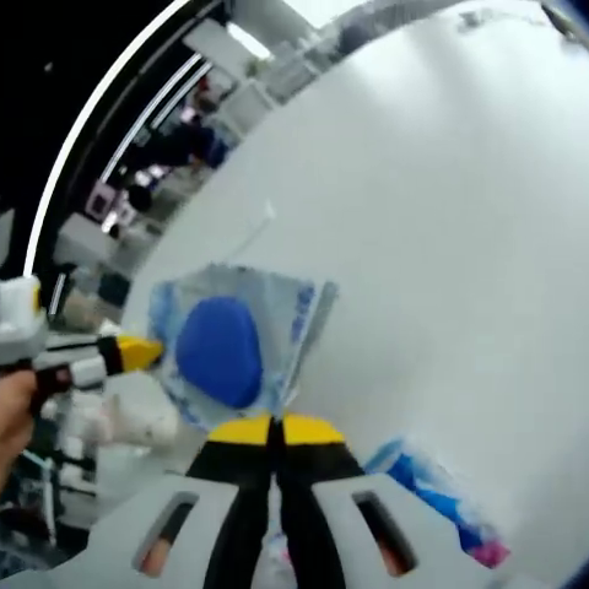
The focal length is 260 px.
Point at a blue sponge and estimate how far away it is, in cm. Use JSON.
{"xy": [219, 356], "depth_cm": 17.3}
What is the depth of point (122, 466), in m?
0.378
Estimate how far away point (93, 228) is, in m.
4.050
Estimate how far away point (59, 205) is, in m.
3.419
